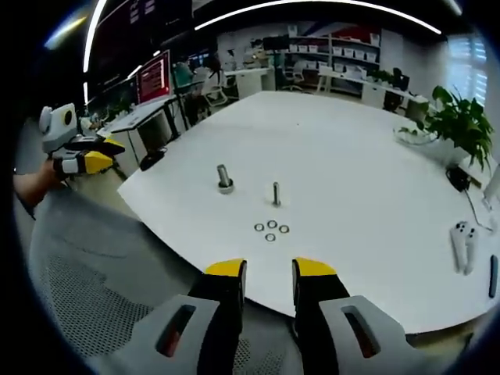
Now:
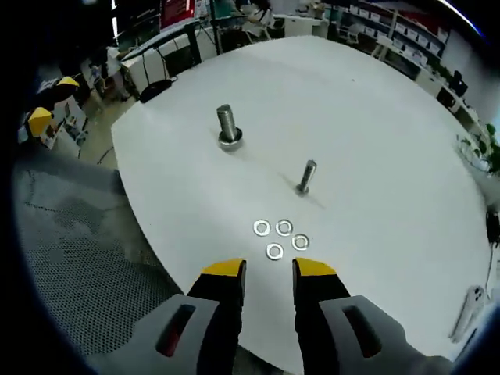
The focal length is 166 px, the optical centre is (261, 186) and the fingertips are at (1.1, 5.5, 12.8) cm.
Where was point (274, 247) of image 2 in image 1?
[268, 235]
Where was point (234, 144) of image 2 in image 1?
[229, 188]
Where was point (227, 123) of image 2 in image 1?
[223, 175]
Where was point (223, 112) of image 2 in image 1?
[220, 168]
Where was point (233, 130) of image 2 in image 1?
[227, 180]
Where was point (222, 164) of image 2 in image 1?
[222, 202]
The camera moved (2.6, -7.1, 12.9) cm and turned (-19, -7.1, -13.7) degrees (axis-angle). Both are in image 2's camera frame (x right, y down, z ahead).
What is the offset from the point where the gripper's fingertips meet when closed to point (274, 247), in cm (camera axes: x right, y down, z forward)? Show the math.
In image 1: (268, 235)
Lens distortion: small
With the camera's turn undone = (268, 235) rotated by (19, 7.1, 13.7) degrees = (283, 182)
Disparity in y = 182 - 247 = -65 px
Pixels from centre = 182 - 186 = -4 px
Depth = (focal length · move down - pixels from centre · move ahead) / disparity = (166 · (-7.1) - (-4) · 12.9) / (-65) = (-1178.6 - (-51.6)) / (-65) = -1127 / (-65) = 17.3 cm
Right of the camera ≈ 1.4 cm
Down from the camera ≈ 6.7 cm
From the fingertips = (right, down, depth) - fingertips = (1.4, 6.7, 17.3) - (1.1, 5.5, 12.8) = (0.3, 1.2, 4.5) cm
Is that point where the fingertips would close? no
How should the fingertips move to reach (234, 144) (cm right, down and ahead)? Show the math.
In image 1: (229, 188)
Lens distortion: small
With the camera's turn undone = (229, 188) rotated by (19, 7.1, 13.7) degrees = (256, 126)
Disparity in x = 256 - 234 = 22 px
Pixels from centre = 256 - 261 = -5 px
Depth = (focal length · move right - pixels from centre · move ahead) / disparity = (166 · 2.6 - (-5) · 12.9) / 22 = (431.6 - (-64.5)) / 22 = 496.1 / 22 = 22.6 cm
Right of the camera ≈ -3.8 cm
Down from the camera ≈ -5.9 cm
From the fingertips = (right, down, depth) - fingertips = (-3.8, -5.9, 22.6) - (1.1, 5.5, 12.8) = (-4.9, -11.4, 9.8) cm
Is that point where the fingertips would close? no
